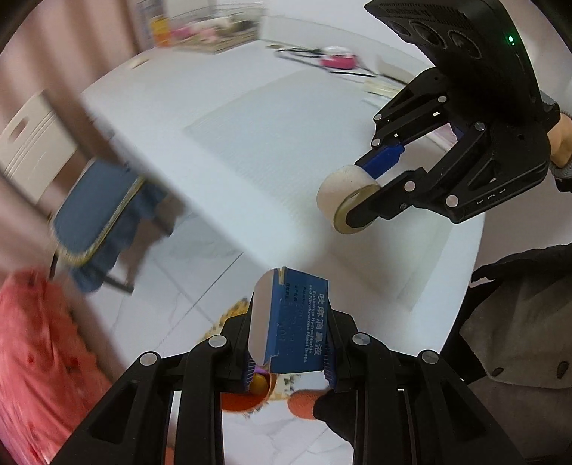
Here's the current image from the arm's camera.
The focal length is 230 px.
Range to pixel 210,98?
approximately 39.3cm
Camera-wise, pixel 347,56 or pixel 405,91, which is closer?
pixel 405,91
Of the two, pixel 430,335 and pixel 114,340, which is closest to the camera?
pixel 430,335
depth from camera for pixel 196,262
approximately 97.4cm
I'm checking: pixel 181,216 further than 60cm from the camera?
yes
